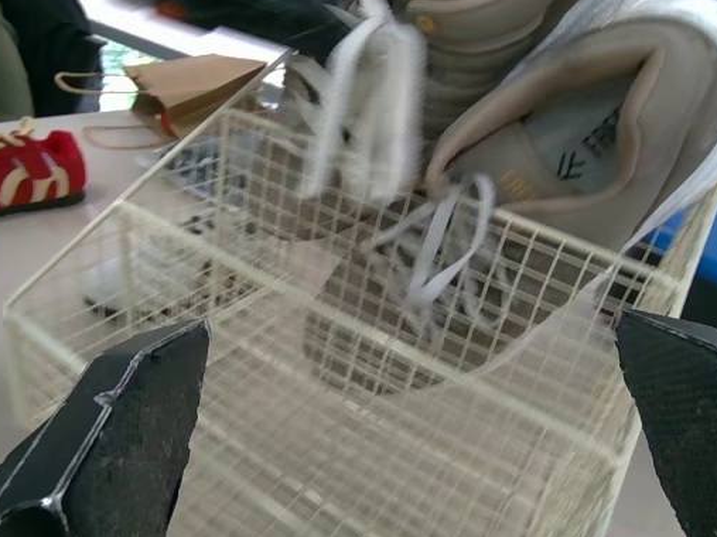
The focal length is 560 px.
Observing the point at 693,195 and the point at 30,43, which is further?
the point at 30,43

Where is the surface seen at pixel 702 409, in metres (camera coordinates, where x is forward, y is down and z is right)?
(0.074, 0.019, 0.047)

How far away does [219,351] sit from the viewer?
1.262ft

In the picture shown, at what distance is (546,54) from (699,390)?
173 mm

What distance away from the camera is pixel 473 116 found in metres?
0.221

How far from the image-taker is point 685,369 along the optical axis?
78 millimetres

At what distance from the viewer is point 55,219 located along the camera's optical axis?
0.500 meters

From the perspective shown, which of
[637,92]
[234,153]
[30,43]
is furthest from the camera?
[30,43]

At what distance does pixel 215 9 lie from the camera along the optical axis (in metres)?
0.213

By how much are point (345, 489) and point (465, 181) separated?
0.628ft

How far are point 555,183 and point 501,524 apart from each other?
0.672 feet

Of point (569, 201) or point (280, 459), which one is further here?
point (280, 459)

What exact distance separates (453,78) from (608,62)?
0.063m

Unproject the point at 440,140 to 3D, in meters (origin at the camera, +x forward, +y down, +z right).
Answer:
(0.227, -0.052, 0.033)

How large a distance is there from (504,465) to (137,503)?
32.1cm

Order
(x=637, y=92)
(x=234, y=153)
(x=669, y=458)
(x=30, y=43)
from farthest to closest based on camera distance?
1. (x=30, y=43)
2. (x=234, y=153)
3. (x=637, y=92)
4. (x=669, y=458)

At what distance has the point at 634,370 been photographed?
9.4cm

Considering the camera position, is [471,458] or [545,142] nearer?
[545,142]

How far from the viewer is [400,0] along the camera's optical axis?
0.744 feet

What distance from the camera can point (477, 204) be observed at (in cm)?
23.0

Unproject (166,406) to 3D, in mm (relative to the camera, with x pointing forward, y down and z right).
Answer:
(81, 20, -28)

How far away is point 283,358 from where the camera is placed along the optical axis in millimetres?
390

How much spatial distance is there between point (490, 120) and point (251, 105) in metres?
0.149
